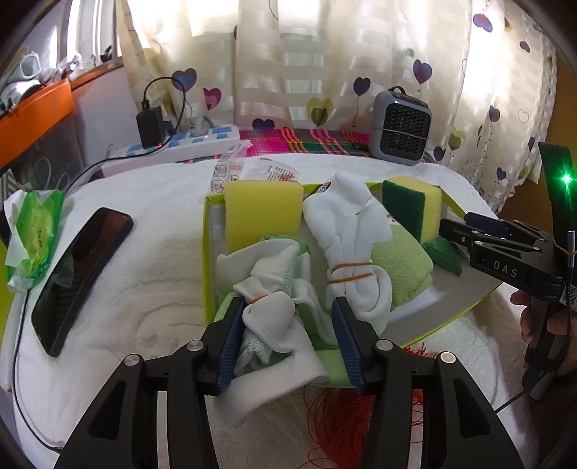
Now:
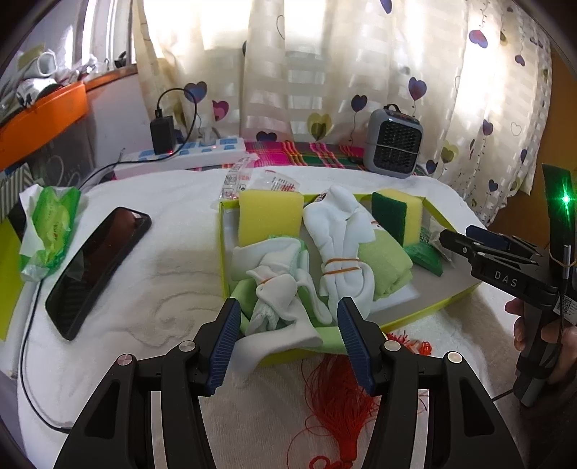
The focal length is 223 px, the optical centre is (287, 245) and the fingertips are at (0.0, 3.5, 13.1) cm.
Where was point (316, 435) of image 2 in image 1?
[321, 467]
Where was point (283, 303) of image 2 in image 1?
[276, 332]
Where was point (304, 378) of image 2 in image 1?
[307, 405]
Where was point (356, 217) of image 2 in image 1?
[368, 210]
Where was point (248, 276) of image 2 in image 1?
[236, 290]
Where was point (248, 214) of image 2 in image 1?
[237, 210]
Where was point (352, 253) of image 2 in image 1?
[365, 256]
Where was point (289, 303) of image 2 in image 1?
[286, 327]
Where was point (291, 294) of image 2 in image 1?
[288, 317]
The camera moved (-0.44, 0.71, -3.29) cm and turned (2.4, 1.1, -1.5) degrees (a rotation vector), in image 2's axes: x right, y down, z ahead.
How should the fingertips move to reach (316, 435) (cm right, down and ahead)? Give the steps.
In image 1: (321, 467)
Lens distortion: too large to triangulate
Depth by eye ≈ 10.8 cm
Right of the camera ≈ 2.0 cm
Down from the camera ≈ 12.8 cm
Offset = (right, down, depth) − fingertips = (2.0, 12.8, 10.8) − (0.0, 3.5, 13.1) = (2.0, 9.3, -2.3) cm
Between the fingers? no
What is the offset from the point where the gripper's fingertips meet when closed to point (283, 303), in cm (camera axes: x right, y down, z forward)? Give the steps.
In image 1: (276, 332)
Lens distortion: small
Corrected for the turn = (276, 332) rotated by (-2.4, -1.1, 1.5) degrees = (269, 343)
Shift in y = 343 − 303 = 40 px
Pixels from centre = 343 − 245 = 98 px
Depth = (focal length × move down − pixels from centre × move ahead) / shift = (223 × 0.71 − 98 × (-3.29)) / 40 = (158.33 − (-322.42)) / 40 = 480.75 / 40 = 12.0 cm
Right of the camera = (x − centre x) × depth / focal length = (283 − 287) × 12.0 / 223 = -0.2 cm
Down from the camera = (y − centre y) × depth / focal length = (303 − 245) × 12.0 / 223 = 3.1 cm
Offset = (right, down, depth) − fingertips = (-0.2, 3.1, 12.0) − (0.0, 3.5, 13.1) = (-0.2, -0.4, -1.1) cm
Between the fingers? yes
